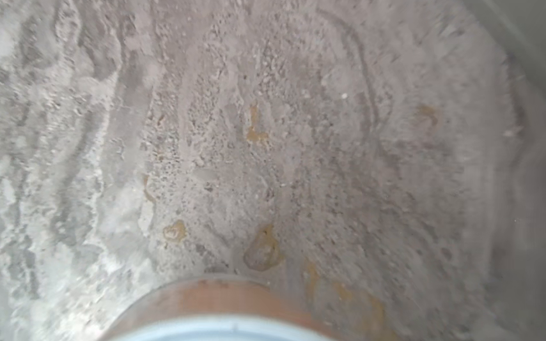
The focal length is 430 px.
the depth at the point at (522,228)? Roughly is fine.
0.16 meters.
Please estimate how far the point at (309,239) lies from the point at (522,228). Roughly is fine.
0.07 meters.
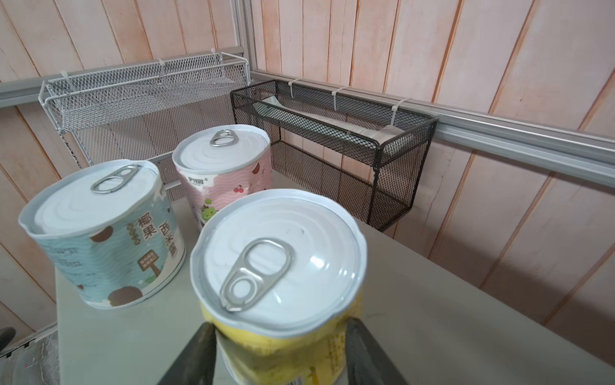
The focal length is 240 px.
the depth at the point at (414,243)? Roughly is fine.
0.46 meters.
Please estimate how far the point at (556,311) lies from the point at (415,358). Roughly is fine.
0.34 meters.
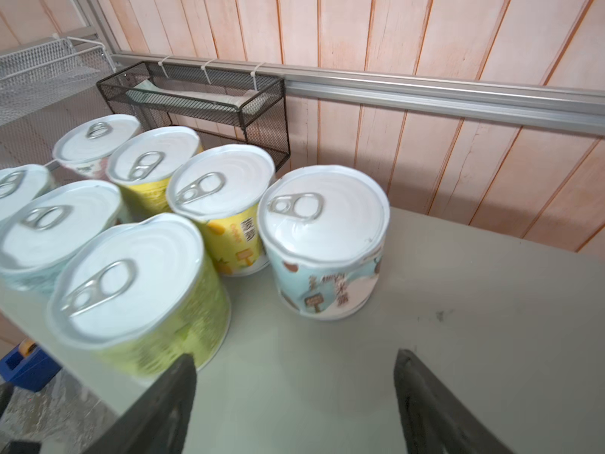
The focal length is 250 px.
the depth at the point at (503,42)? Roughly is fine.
0.29 meters.
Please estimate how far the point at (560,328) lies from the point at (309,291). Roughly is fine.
0.15 meters.
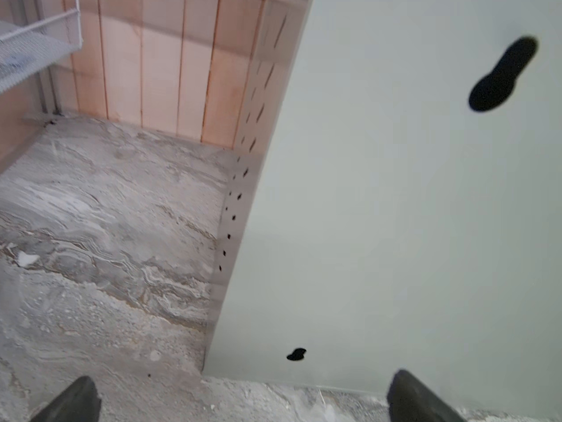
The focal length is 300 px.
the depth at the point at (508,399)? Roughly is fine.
0.33 meters.
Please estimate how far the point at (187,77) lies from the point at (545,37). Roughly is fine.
0.51 meters.
